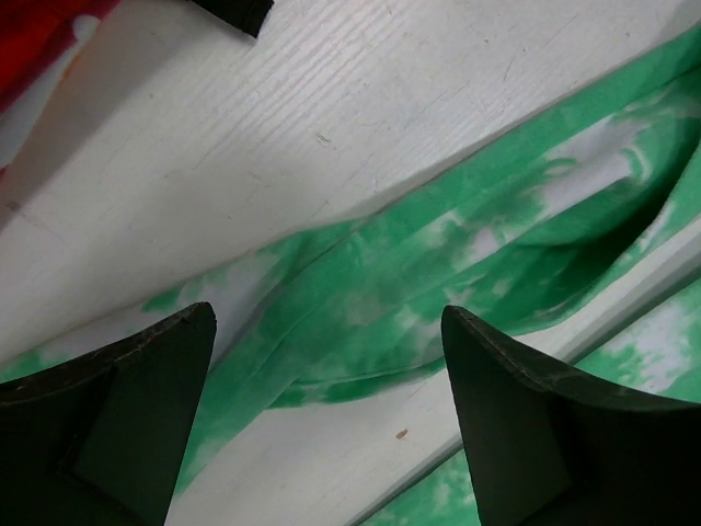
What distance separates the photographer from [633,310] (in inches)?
9.21

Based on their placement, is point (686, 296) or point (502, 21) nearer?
point (502, 21)

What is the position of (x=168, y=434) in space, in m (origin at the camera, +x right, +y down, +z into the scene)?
(-0.046, 0.044, 0.113)

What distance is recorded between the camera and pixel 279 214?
0.186 meters

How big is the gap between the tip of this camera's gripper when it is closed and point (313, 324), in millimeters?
33

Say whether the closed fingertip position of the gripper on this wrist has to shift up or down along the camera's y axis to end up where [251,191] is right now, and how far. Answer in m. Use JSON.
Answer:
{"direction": "up", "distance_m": 0.049}

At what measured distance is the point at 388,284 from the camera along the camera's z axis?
181 millimetres

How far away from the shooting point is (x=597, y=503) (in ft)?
0.206

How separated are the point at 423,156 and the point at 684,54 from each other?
13.1 centimetres

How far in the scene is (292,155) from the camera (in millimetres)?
181

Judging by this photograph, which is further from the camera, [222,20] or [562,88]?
[562,88]

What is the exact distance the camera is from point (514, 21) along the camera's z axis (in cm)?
18.5

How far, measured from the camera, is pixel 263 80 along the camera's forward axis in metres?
0.172

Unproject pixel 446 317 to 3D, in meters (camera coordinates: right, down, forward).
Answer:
(0.035, 0.017, 0.146)

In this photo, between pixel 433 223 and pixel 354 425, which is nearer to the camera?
pixel 433 223

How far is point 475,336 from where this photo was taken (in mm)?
111

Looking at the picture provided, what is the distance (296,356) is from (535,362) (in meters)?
0.111

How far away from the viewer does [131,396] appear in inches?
3.70

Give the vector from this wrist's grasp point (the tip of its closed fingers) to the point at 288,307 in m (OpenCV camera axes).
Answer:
(-0.017, 0.000, 0.028)

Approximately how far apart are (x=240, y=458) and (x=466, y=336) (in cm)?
14.5

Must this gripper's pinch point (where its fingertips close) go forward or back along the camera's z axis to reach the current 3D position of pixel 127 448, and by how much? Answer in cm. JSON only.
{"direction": "back", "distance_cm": 5.7}

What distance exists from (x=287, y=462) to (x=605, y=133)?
218 millimetres

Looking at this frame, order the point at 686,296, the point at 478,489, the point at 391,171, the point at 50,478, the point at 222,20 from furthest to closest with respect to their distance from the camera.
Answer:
the point at 686,296 > the point at 391,171 > the point at 222,20 > the point at 478,489 > the point at 50,478

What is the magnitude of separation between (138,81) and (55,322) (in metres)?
0.105

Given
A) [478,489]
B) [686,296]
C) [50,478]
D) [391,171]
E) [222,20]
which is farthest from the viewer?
[686,296]

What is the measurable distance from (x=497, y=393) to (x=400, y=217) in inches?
3.92

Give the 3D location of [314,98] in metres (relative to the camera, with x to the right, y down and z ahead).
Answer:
(-0.011, -0.070, 0.177)
